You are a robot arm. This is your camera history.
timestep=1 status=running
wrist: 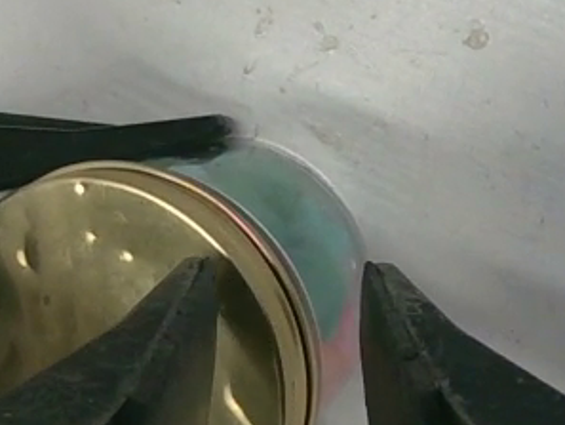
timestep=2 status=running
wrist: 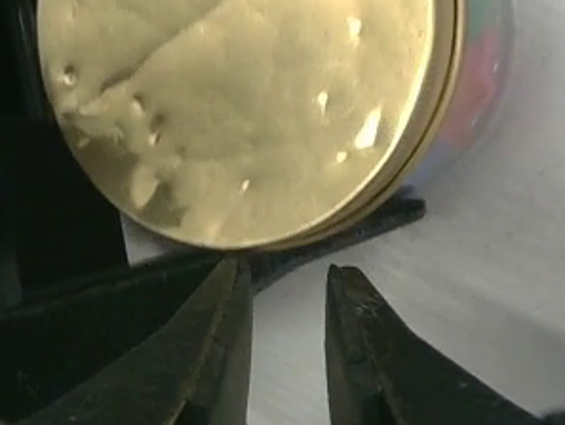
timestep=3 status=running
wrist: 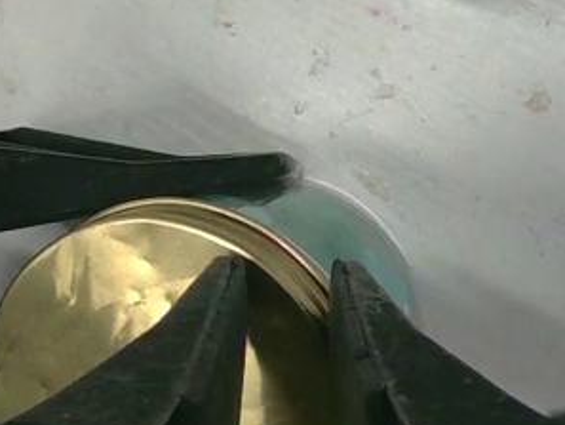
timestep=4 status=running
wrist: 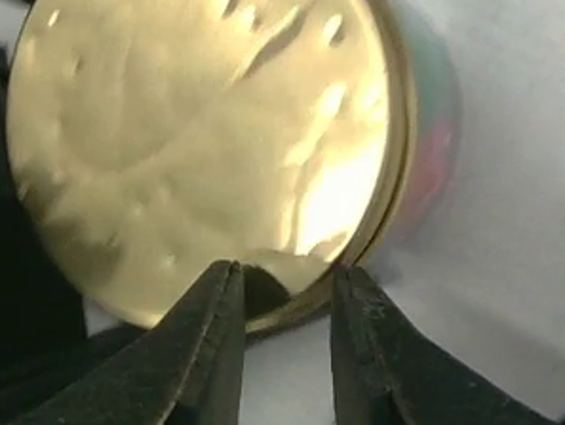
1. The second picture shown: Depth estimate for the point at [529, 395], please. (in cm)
19.6
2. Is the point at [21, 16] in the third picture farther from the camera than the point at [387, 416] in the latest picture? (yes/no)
yes
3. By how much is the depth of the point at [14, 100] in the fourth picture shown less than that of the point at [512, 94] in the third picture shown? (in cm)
2.5
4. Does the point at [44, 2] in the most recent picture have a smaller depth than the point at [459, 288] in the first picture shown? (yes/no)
yes
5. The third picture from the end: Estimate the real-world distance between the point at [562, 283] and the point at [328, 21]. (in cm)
9.2
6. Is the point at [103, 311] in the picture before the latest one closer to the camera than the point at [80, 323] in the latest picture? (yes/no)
yes
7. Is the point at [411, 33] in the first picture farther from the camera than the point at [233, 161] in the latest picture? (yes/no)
yes
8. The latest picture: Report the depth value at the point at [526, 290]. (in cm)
19.7
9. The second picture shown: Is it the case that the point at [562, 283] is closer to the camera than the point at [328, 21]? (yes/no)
no
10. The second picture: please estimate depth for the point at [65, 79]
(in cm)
16.1
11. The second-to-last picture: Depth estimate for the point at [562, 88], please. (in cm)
18.9
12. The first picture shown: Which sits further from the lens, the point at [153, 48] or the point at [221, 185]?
point at [153, 48]
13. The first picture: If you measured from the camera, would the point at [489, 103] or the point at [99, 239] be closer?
point at [99, 239]
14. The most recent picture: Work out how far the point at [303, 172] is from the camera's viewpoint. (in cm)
14.4
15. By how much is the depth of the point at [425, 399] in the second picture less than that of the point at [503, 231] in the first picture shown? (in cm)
11.7
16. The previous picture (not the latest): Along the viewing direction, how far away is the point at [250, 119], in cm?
21.5
